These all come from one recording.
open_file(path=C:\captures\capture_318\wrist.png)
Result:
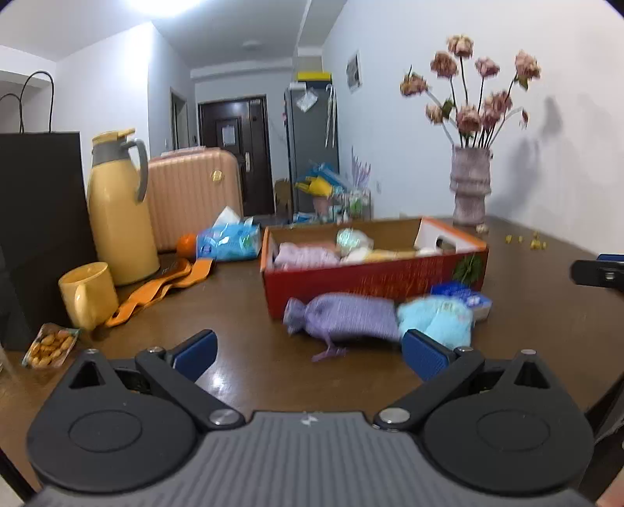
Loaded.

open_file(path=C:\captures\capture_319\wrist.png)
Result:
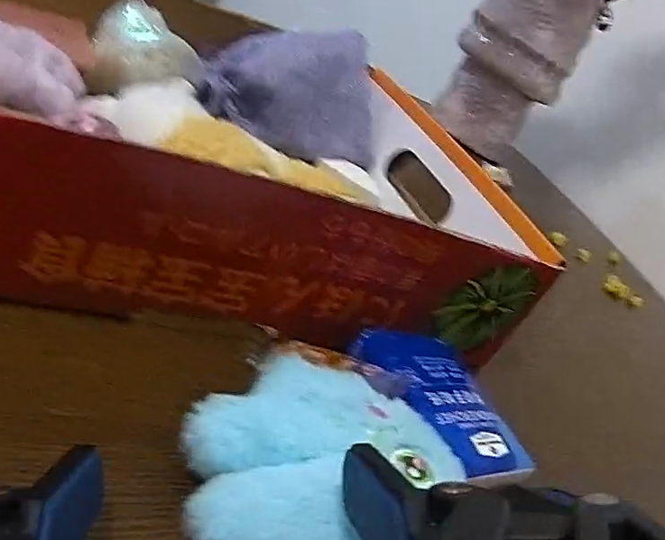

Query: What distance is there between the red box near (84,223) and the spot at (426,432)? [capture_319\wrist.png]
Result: approximately 123 millimeters
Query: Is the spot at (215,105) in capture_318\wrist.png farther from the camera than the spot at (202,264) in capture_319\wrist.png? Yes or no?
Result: yes
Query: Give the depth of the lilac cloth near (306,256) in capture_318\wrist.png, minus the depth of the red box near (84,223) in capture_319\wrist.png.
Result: 269 millimeters
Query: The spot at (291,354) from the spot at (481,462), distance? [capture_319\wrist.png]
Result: approximately 80 millimeters
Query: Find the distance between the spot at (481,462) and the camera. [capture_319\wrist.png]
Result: approximately 229 millimeters
